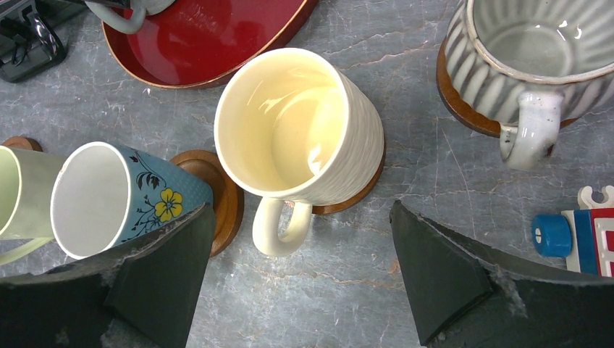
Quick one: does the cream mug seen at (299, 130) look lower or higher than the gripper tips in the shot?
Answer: In the shot, the cream mug seen at (299, 130) appears higher than the gripper tips.
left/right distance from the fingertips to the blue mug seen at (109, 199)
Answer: Something like 6.2 inches to the left.
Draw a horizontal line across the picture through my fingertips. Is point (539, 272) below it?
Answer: Yes.
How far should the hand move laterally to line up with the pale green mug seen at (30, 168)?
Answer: My estimate is 9.6 inches to the left.
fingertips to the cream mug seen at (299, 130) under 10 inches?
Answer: Yes
